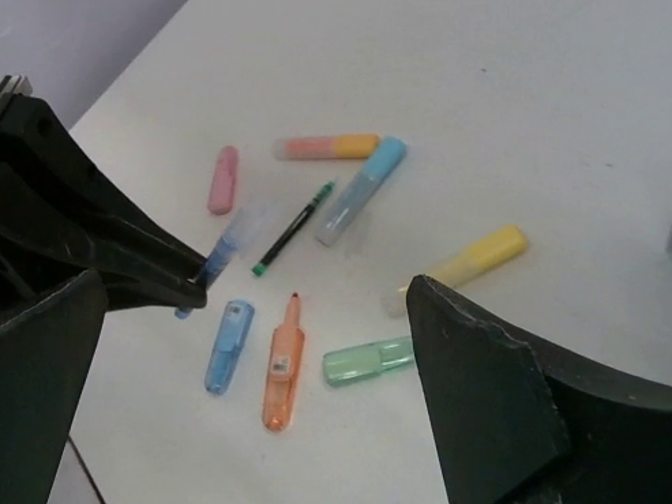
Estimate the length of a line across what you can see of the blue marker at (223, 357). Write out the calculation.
Actual span: about 8.5 cm
Edge pixels: (212, 393), (243, 301)
Span in the image = sqrt((243 - 212)^2 + (393 - 301)^2) = 97 px
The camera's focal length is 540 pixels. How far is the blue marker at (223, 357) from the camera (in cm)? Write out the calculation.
Depth = focal length * actual span / span in the image = 540 * 8.5 / 97 = 47.3 cm
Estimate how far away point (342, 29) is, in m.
0.63
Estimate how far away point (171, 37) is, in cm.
79.3
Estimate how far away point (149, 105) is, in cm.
73.5
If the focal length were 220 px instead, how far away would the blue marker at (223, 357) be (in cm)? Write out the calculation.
Depth = focal length * actual span / span in the image = 220 * 8.5 / 97 = 19.3 cm
